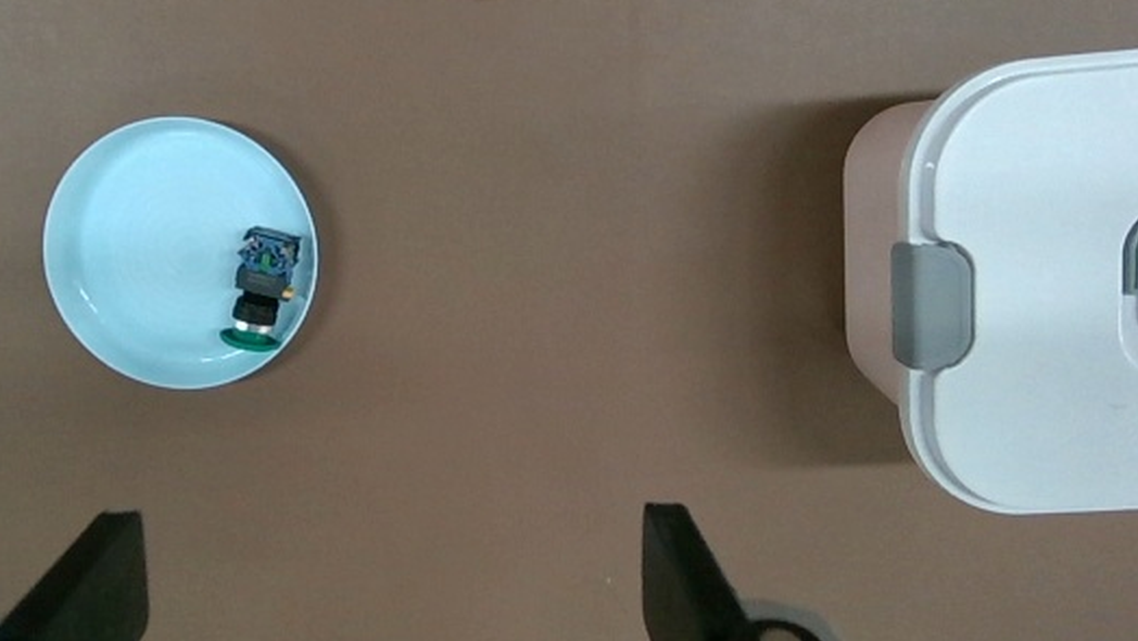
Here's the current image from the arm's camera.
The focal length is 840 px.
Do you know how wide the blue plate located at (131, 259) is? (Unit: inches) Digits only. 7.3
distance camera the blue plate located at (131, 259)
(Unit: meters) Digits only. 0.576
